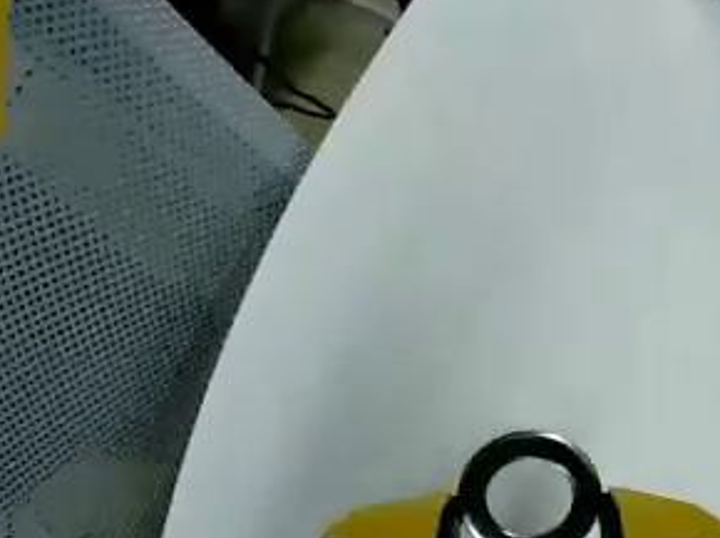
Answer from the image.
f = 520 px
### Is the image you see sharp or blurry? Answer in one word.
Blurry

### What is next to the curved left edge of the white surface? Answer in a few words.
A grey perforated mesh surface

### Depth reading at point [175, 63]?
17.5 centimetres

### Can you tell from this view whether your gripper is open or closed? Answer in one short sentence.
No, too little of the gripper is clearly visible to tell.

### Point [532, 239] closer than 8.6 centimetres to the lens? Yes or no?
no

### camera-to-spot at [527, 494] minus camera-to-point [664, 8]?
-4.6 centimetres

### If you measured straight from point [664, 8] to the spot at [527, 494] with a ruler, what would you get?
25.7 centimetres

